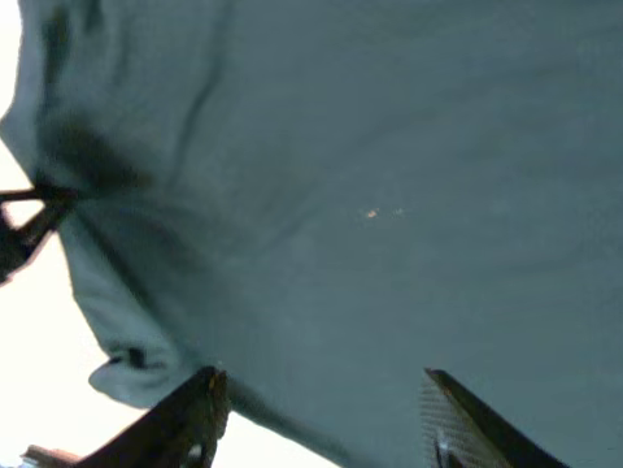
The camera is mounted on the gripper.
> Estimate the distance from the camera to point (480, 408). Give it in mm. Roughly is fine. Leave out the unit.
71
> distance from camera to point (49, 226) (mm)? Roughly is fine. Leave out the unit.
368
> Any idea how far point (480, 408) is from point (473, 128) (mm)? Roughly is fine. Leave out the unit.
203
> Give me the depth of point (164, 282). Give it in mm. Roughly is fine. Leave out the unit.
388
> What's the depth of point (65, 265) in this frame (mm)? Roughly is fine. Leave out the unit.
443
> How far is point (56, 57) from me, looking through this camera (mm)? Roughly is fine. Leave out the unit.
357
